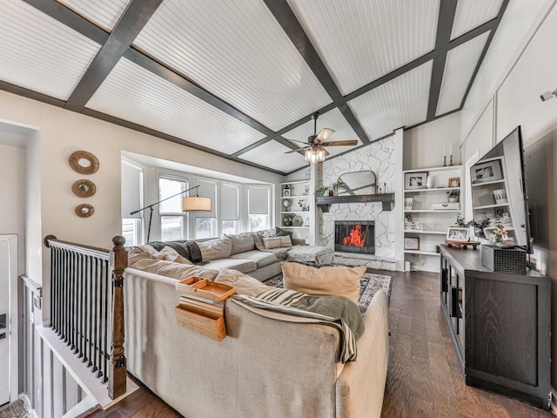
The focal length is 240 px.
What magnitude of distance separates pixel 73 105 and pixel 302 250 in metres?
4.20

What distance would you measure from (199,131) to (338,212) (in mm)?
3933

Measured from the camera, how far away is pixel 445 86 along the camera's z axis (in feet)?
12.6

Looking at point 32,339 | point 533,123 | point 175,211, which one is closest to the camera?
point 533,123

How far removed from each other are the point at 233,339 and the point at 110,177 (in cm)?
288

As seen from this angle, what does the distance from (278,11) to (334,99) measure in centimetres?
175

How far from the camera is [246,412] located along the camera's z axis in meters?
1.14

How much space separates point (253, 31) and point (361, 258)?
4.83m

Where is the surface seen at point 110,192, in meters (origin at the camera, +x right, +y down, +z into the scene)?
(-2.15, -0.21, 3.01)

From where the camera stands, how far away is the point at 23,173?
2990mm

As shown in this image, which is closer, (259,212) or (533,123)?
(533,123)

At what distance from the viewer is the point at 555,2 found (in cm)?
162

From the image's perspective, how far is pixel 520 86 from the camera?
85.0 inches

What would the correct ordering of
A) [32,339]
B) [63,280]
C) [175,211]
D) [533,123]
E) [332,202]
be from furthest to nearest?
[332,202] → [175,211] → [32,339] → [63,280] → [533,123]

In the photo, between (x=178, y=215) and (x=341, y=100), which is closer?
(x=341, y=100)

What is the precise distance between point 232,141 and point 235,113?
0.91m

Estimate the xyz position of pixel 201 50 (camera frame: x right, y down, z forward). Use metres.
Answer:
(-0.76, -1.56, 2.32)

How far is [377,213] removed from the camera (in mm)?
5613

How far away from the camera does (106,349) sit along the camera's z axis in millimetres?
1773

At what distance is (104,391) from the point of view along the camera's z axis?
5.57 feet

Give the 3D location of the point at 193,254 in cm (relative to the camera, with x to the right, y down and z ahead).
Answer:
(-139, 75, 385)

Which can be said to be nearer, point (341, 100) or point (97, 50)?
point (97, 50)

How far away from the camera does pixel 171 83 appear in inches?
104
